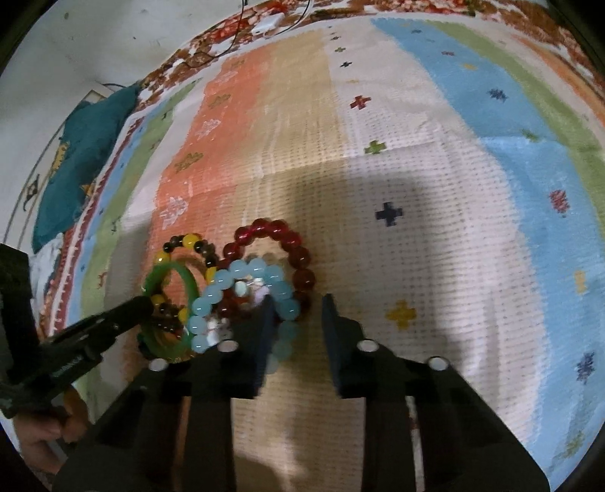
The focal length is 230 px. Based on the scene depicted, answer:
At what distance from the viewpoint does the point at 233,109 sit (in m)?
0.26

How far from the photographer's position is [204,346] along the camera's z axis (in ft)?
0.38

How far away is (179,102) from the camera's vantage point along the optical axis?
36.3 centimetres

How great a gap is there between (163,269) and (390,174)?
190 mm

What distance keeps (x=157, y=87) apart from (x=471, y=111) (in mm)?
844

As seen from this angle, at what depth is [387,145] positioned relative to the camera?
14.7 centimetres

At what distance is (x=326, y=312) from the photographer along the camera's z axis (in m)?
0.10

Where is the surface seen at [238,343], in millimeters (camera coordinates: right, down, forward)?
(-24, 36, 79)

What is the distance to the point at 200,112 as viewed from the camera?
11.44 inches

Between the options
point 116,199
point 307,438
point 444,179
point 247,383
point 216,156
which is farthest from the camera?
point 116,199

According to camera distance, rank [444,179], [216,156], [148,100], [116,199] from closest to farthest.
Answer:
[444,179] → [216,156] → [116,199] → [148,100]

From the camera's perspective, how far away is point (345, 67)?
0.22 meters

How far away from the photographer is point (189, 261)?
6.76 inches

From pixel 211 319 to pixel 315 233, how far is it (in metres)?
0.08

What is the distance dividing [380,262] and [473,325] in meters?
0.06

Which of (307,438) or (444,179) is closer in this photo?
(307,438)

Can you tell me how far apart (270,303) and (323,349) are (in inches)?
1.50

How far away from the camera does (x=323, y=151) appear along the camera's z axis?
0.544 feet

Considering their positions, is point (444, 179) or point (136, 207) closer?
point (444, 179)

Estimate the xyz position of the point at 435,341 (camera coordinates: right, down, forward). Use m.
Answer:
(0.066, 0.046, 0.094)

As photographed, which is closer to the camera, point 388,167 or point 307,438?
point 307,438

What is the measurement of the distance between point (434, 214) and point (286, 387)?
12.7cm

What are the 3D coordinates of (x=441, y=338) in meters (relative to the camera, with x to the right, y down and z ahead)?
(0.069, 0.044, 0.093)
